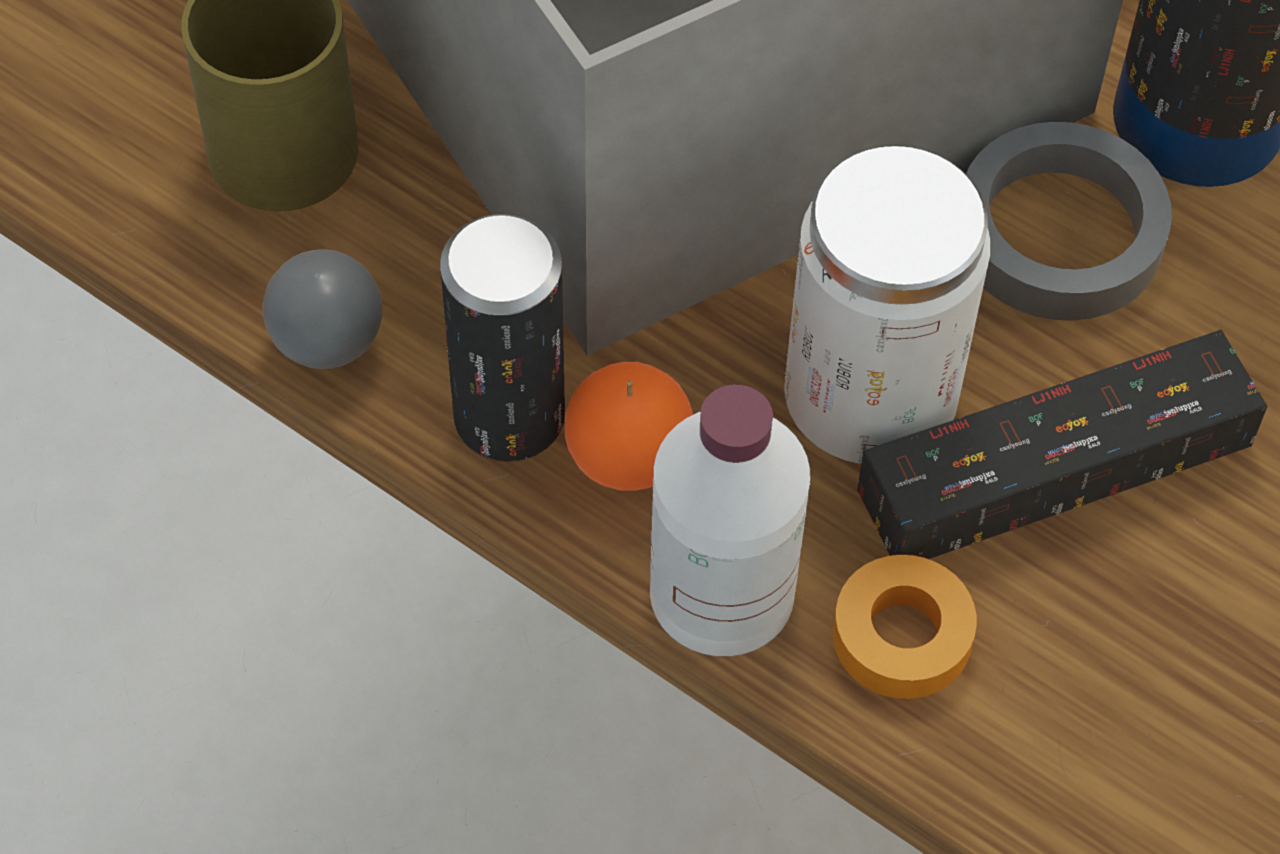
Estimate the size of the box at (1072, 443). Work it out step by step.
True size ≈ 19.0 cm
Opposite edges: (869, 513), (1253, 383)
Size in pixels = sqrt((1253 - 869)^2 + (513 - 383)^2) = 405 px
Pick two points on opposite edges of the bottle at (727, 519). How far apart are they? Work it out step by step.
True size ≈ 6.5 cm
Opposite edges: (652, 517), (803, 523)
Size in pixels = sqrt((803 - 652)^2 + (523 - 517)^2) = 151 px
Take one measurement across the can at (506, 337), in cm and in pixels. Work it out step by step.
True size ≈ 5.1 cm
Opposite edges: (447, 339), (562, 336)
Size in pixels = sqrt((562 - 447)^2 + (339 - 336)^2) = 115 px
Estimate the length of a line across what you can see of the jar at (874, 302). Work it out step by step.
True size ≈ 8.2 cm
Opposite edges: (795, 286), (974, 324)
Size in pixels = sqrt((974 - 795)^2 + (324 - 286)^2) = 183 px
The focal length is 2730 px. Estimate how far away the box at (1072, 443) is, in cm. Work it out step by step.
Distance from the camera = focal length * true size / size in pixels = 2730 * 19.0 / 405 = 128.1 cm
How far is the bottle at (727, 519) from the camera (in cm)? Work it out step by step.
Distance from the camera = focal length * true size / size in pixels = 2730 * 6.5 / 151 = 117.5 cm
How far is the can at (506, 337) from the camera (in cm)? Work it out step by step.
Distance from the camera = focal length * true size / size in pixels = 2730 * 5.1 / 115 = 121.1 cm
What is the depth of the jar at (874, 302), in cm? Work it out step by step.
Distance from the camera = focal length * true size / size in pixels = 2730 * 8.2 / 183 = 122.3 cm
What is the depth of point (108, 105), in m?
1.395
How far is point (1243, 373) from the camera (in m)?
1.275
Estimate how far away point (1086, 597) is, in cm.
125.5
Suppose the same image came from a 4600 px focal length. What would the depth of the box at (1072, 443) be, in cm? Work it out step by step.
Distance from the camera = focal length * true size / size in pixels = 4600 * 19.0 / 405 = 215.8 cm
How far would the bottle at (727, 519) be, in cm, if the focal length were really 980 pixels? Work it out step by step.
Distance from the camera = focal length * true size / size in pixels = 980 * 6.5 / 151 = 42.2 cm
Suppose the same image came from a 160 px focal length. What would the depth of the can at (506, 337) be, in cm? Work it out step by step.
Distance from the camera = focal length * true size / size in pixels = 160 * 5.1 / 115 = 7.1 cm
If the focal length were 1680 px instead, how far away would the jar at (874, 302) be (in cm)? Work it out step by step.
Distance from the camera = focal length * true size / size in pixels = 1680 * 8.2 / 183 = 75.3 cm
